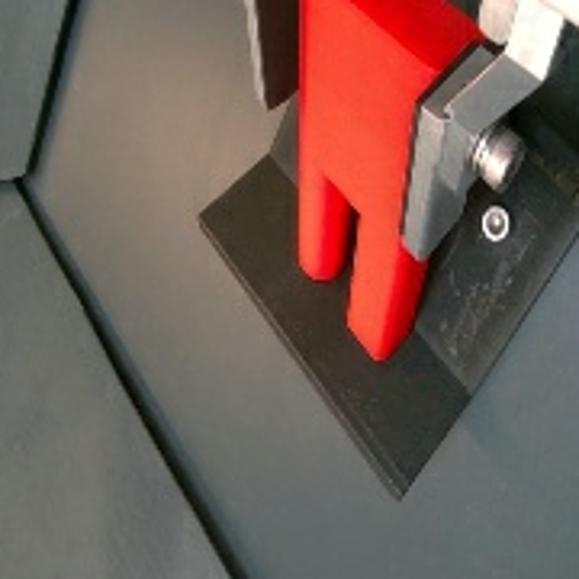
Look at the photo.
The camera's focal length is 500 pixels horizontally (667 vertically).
- Between pixel (278, 30) and pixel (1, 62), which is further from where the shot was taken? Tell me briefly.
- Farther: pixel (1, 62)
- Measure how far pixel (474, 91) and pixel (1, 62) are from each other. Report lengths in inches. Round it. Answer in a sentence.
- It comes to 13 inches.
- Along the viewing direction, how far away is pixel (33, 326)? Report lengths in inches. Round it. Answer in a sentence.
- The depth is 13 inches.
